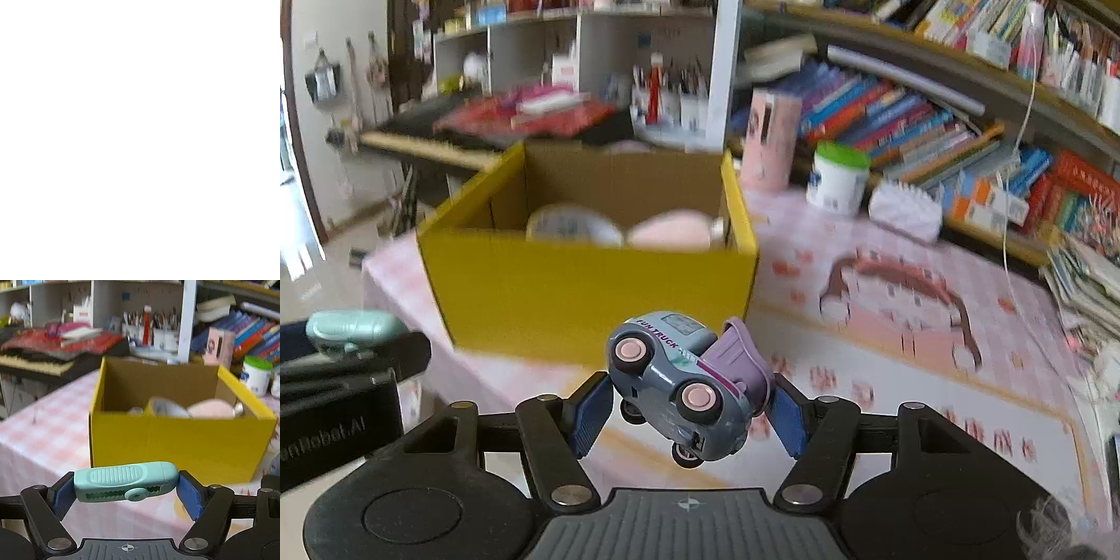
Measure how far the pink checked cloth near 41,435 and the keyboard piano near 13,357 are from each other. Answer: Approx. 53.4 cm.
Let me know the depth of the point at 40,442. Answer: Approx. 37.9 cm.
From where the camera is, is the open yellow cardboard box near 177,444 the more distant one compared to the keyboard piano near 13,357? (yes/no) Answer: No.
Work out how far the pink checked cloth near 41,435 is from the camera's viewpoint. Answer: Approx. 39.7 cm.
